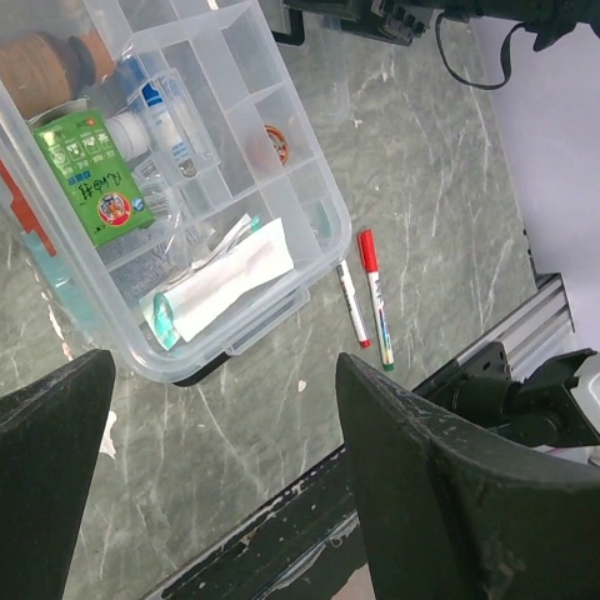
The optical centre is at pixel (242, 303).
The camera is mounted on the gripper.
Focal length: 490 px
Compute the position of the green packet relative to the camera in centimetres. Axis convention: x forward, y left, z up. (21.5, 6.5, 5.1)
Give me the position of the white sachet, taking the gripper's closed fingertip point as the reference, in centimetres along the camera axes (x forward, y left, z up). (10.5, 1.0, 3.3)
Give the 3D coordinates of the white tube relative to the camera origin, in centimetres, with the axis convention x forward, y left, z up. (24.1, 3.5, 9.3)
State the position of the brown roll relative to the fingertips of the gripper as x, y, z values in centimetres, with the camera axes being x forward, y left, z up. (13.7, 12.2, 15.7)
